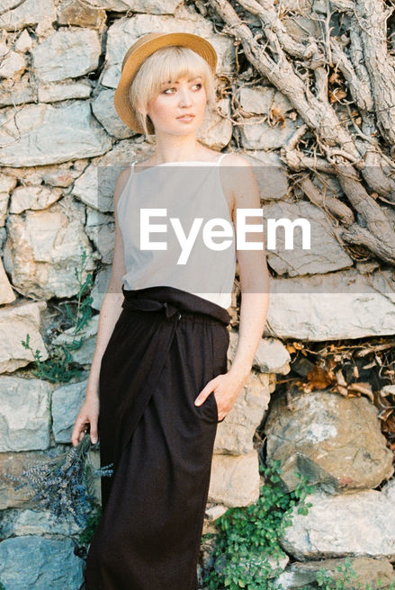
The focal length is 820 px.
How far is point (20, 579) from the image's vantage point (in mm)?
3082

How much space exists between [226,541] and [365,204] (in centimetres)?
134

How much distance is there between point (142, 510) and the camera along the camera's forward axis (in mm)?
2644

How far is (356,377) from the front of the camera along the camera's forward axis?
3.17 metres

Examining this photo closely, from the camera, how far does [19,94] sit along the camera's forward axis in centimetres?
310

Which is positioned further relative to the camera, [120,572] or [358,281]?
[358,281]

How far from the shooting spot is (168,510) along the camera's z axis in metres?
2.66

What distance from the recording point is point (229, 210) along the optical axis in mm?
2831

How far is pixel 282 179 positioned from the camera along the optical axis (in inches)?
121

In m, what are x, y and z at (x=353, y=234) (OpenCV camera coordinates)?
(0.58, -0.23, 3.03)

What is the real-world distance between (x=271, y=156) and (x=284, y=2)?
1.97 feet

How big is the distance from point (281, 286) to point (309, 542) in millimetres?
929

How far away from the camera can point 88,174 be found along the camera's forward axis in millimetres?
3095

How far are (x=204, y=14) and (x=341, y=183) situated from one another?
2.76 feet

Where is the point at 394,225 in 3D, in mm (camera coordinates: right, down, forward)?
(739, -263, 3035)

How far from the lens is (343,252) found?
3075mm

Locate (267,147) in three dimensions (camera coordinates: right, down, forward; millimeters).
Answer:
(270, -566, 3096)

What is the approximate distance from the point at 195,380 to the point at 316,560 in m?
0.87

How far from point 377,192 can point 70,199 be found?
1171 mm
